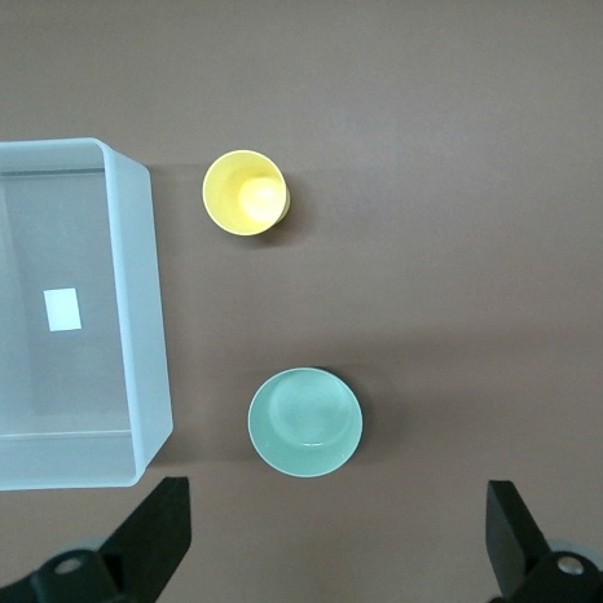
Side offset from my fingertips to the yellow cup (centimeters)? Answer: left: 12.3
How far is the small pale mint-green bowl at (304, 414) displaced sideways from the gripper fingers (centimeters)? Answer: left: 6.8
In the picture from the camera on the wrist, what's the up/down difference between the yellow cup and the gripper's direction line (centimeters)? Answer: up: 13.7
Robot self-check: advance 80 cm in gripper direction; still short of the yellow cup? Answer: no
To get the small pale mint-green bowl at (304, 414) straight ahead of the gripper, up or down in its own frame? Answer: down
